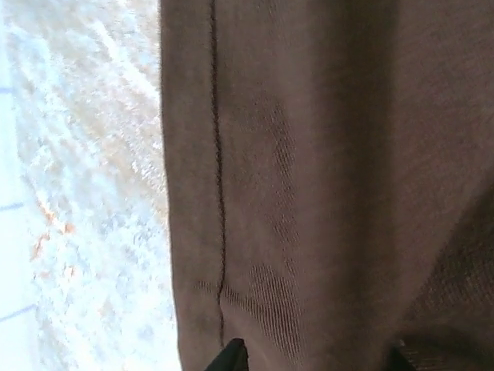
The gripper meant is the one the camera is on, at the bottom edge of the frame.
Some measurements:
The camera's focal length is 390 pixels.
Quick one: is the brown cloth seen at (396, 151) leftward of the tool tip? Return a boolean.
False
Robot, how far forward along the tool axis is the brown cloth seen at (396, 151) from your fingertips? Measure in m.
0.042 meters
